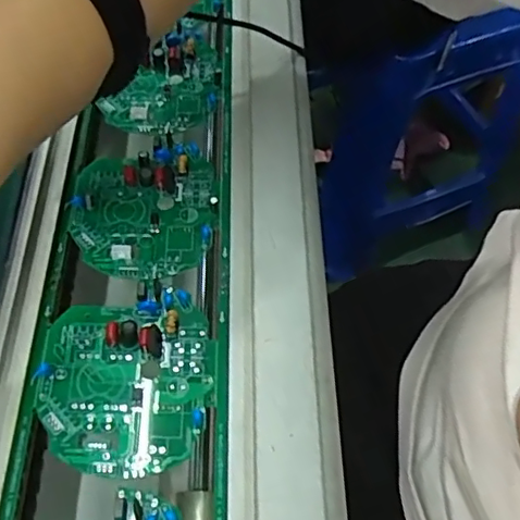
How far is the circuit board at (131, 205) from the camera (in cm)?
34.5
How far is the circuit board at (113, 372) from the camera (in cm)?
29.0
